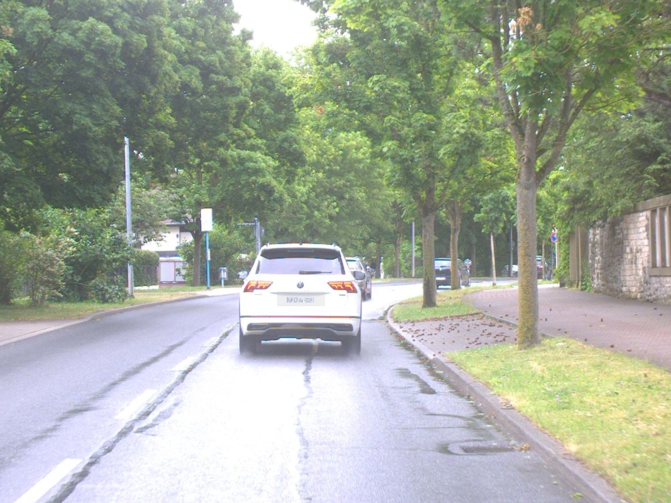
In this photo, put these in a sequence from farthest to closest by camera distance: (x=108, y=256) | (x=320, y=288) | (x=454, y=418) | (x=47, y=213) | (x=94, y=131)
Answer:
1. (x=108, y=256)
2. (x=47, y=213)
3. (x=94, y=131)
4. (x=320, y=288)
5. (x=454, y=418)

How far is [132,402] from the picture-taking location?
53.4 ft

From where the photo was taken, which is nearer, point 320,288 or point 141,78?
point 320,288

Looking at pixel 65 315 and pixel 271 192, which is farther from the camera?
pixel 271 192

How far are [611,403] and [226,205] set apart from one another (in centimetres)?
5908

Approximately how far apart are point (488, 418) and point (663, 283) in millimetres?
21100

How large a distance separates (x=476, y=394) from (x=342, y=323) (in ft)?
19.4

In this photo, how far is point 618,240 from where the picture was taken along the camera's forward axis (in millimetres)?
42019

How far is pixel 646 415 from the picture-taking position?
13876 millimetres

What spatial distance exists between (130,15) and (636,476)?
2647 centimetres

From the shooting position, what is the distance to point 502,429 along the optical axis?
14.6 m

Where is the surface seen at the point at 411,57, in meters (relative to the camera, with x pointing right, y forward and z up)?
(1.89, 41.55, 4.77)

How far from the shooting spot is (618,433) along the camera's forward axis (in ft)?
42.5

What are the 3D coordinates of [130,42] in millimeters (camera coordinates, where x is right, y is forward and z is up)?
(-4294, 35135, 4360)

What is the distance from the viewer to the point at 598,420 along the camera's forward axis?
13.9 metres

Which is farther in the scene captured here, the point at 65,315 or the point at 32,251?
the point at 32,251

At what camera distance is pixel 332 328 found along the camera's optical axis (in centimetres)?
2372

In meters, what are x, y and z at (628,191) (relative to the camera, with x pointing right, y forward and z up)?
(6.64, 37.99, 1.36)

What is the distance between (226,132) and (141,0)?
1904cm

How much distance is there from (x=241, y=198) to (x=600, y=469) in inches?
2472

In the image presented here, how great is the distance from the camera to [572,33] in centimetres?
1880

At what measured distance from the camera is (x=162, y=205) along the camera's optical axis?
2658 inches

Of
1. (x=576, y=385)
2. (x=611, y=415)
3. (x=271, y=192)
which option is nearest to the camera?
(x=611, y=415)
